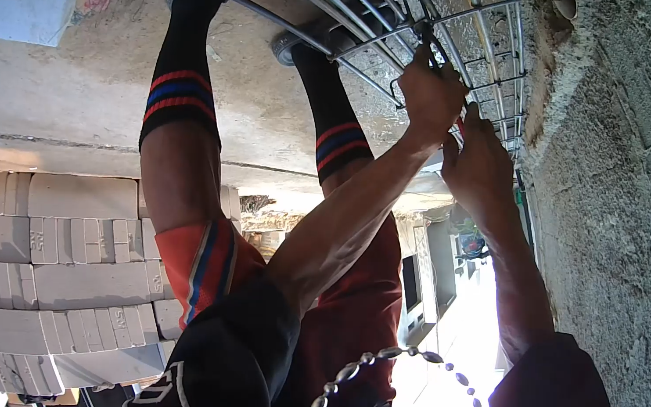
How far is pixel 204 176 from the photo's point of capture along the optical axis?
9.02 inches

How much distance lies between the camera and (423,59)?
276 mm

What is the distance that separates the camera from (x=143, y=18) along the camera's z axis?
0.304 metres

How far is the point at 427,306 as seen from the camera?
627.9cm

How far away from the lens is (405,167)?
0.844 feet

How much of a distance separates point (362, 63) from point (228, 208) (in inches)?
46.48

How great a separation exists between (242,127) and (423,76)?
2.339 feet

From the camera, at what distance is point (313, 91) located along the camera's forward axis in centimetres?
46.1

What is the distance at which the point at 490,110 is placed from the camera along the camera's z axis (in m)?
0.895

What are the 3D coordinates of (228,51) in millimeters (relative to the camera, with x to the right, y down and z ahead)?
(-201, -310, 469)

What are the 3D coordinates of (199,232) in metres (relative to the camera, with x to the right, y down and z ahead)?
(-0.102, 0.024, 0.203)

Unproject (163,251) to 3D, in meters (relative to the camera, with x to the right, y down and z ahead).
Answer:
(-0.147, 0.044, 0.211)

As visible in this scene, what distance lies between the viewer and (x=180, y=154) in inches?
8.17

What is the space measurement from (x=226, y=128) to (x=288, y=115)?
21.2cm

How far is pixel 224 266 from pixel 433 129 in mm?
236

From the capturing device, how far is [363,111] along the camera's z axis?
2.815 ft

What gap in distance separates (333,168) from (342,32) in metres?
0.241

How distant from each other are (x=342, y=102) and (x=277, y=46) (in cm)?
18.1
